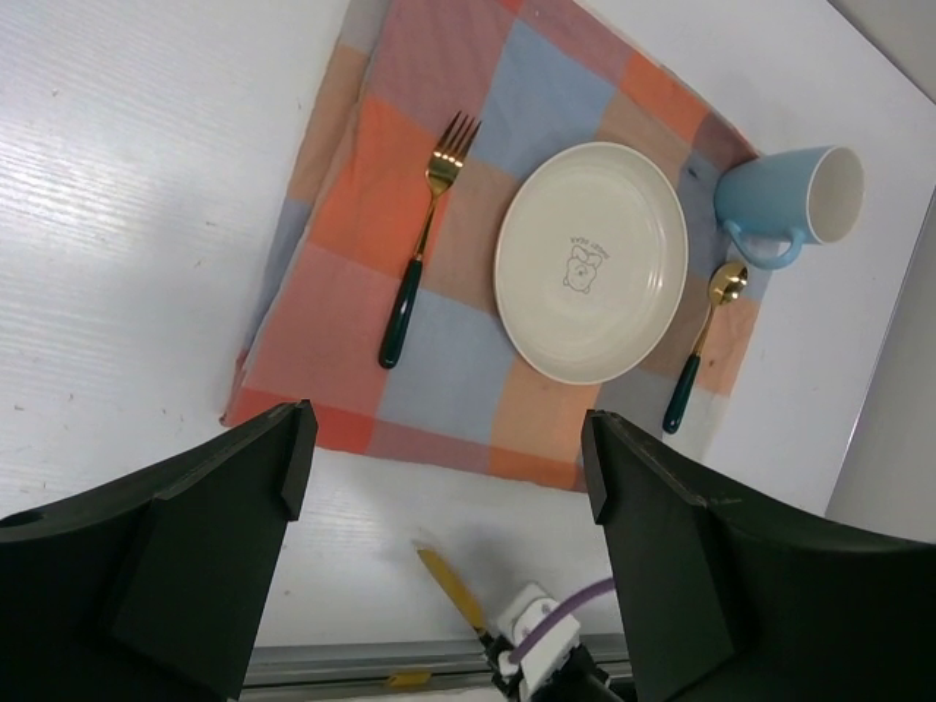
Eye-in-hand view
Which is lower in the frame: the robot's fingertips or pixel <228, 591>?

Pixel <228, 591>.

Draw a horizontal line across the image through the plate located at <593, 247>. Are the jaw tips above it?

No.

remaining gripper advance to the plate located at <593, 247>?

11.9 in.

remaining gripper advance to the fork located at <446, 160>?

11.4 in.

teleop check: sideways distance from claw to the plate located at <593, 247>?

Right: 4.3 in.

